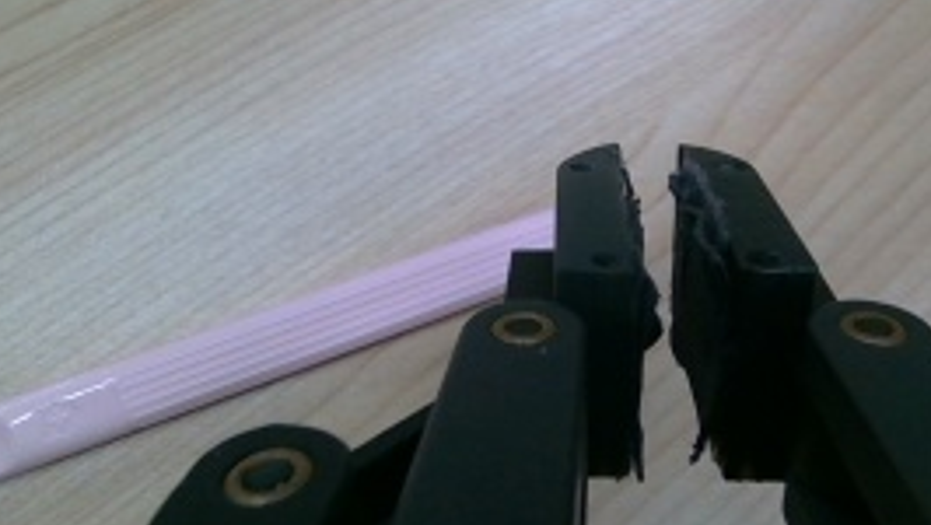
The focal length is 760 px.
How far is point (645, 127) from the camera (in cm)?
15.5
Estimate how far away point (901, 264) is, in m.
0.16
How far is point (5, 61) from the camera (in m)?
0.14
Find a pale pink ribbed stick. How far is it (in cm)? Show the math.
Location: (236, 358)
Edges: (183, 340), (205, 403)
Size in pixels = sqrt((205 - 183)^2 + (403 - 340)^2) = 67 px
Physical size: about 1.2 cm
Depth = focal length * physical size / size in pixels = 760 * 1.2 / 67 = 13.6 cm
